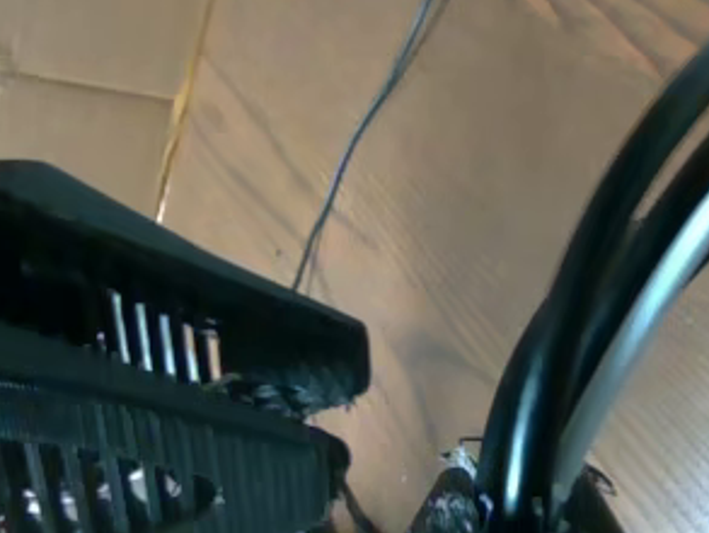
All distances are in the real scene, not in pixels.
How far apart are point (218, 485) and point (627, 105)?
294 mm

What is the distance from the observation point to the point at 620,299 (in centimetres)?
8.9

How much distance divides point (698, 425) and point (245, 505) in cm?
24.9

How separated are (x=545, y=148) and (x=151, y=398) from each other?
0.320 metres

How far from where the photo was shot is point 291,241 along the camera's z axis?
0.648 metres

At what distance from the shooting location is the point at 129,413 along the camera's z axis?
0.361 feet

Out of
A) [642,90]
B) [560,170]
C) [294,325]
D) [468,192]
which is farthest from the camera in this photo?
[468,192]

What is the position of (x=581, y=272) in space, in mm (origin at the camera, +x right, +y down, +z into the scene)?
(27, 1, 90)

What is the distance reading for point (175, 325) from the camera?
0.506 feet

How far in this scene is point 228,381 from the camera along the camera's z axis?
0.512ft

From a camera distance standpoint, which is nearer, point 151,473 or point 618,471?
point 151,473

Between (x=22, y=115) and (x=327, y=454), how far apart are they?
32.07 inches

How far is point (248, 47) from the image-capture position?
2.459 feet

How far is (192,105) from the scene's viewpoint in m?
0.874

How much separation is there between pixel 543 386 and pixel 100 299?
0.097 m

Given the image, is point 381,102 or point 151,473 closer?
point 151,473

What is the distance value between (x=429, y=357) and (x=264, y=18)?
0.388m

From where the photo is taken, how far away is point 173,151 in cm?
91.8

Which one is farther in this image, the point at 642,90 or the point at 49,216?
the point at 642,90

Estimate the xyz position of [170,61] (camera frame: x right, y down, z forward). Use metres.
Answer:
(-0.187, -0.215, 0.865)

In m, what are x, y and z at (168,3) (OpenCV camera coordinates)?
(-0.183, -0.266, 0.835)

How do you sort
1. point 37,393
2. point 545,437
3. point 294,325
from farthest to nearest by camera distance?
point 294,325
point 37,393
point 545,437

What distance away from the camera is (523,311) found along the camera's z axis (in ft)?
1.327
